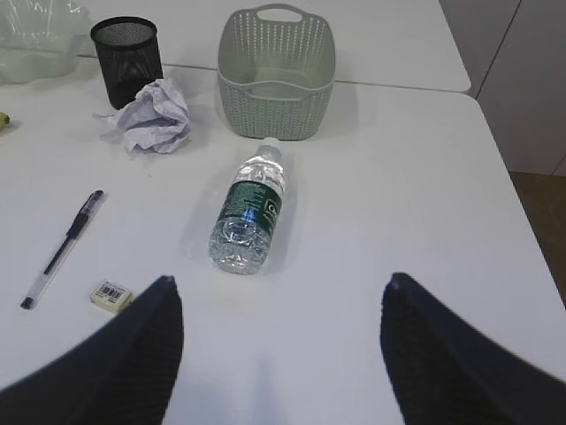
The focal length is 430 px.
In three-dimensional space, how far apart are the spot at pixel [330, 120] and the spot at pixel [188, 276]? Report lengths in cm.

Looks like 31.7 cm.

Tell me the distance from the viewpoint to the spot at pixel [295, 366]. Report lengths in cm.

Depth: 38.6 cm.

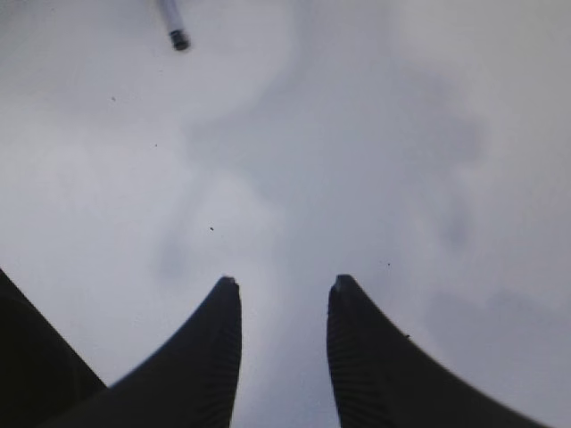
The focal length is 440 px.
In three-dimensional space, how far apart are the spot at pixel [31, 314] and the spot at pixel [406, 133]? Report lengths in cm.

Looks like 24.0 cm.

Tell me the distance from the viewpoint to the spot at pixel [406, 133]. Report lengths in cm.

Depth: 24.5 cm.

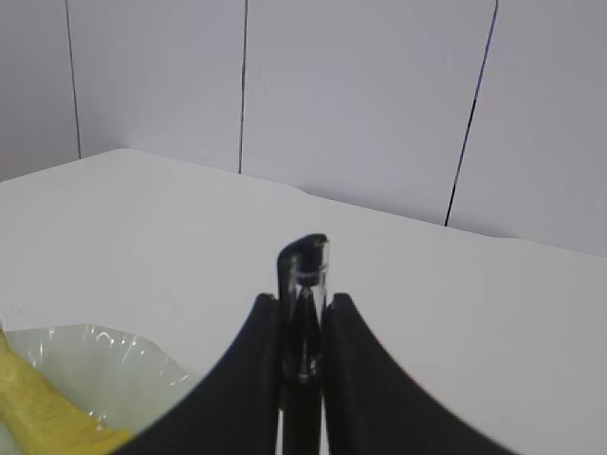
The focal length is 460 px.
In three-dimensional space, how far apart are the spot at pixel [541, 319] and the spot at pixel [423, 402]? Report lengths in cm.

Looks like 54.3 cm.

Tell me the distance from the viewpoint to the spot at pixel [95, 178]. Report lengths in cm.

Depth: 84.5 cm.

